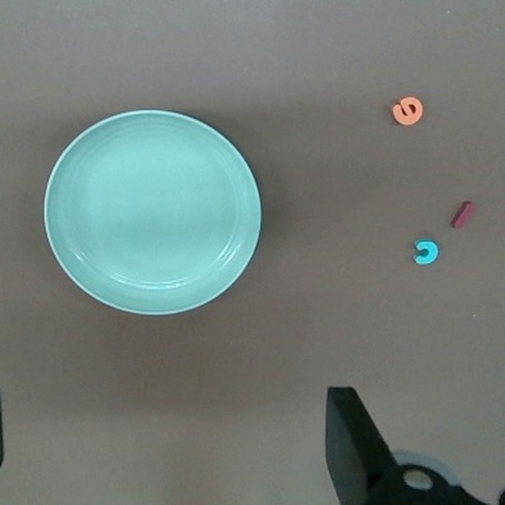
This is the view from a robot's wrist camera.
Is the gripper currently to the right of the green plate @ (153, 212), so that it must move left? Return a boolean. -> true
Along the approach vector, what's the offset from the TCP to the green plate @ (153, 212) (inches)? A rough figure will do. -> ~14in
